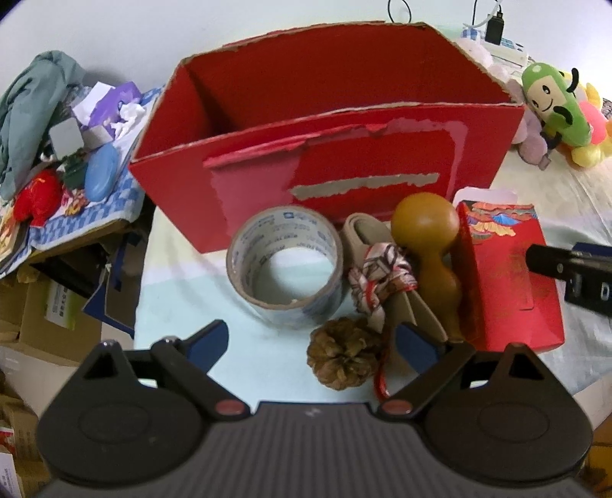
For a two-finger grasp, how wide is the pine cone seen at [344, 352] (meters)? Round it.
about 0.05 m
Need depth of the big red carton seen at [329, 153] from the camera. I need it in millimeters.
about 182 mm
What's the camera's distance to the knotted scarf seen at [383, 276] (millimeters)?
about 200 mm
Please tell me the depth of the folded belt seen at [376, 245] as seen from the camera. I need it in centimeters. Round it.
about 21 cm
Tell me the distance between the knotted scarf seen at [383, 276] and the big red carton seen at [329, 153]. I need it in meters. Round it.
about 0.09 m
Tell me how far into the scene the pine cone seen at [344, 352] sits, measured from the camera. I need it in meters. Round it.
about 0.19 m
